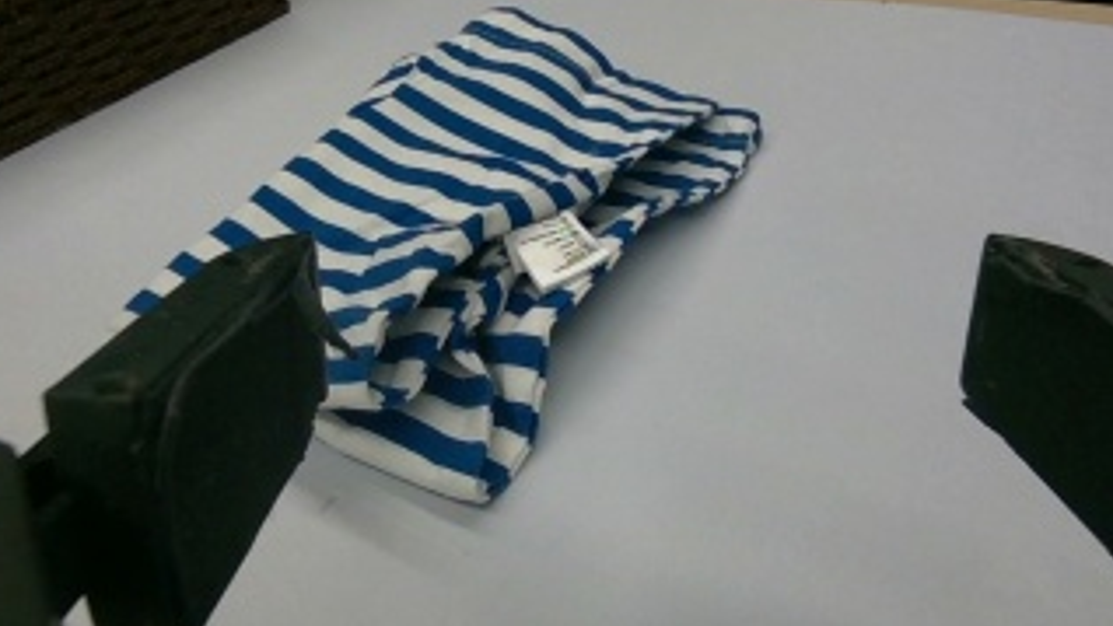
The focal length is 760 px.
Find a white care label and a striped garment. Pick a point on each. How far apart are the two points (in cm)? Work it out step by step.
White care label: pixel (554, 250), depth ≈ 23.2 cm
Striped garment: pixel (502, 134), depth ≈ 30.1 cm
Gap in the image plane ≈ 4.8 cm
Depth gap = 30.1 - 23.2 = 6.9 cm
Total distance = sqrt(gap in the image plane^2 + depth gap^2) = sqrt(4.8^2 + 6.9^2) = 8.4 cm
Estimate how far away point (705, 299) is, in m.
0.254
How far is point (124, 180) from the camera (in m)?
0.349
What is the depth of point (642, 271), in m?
0.268
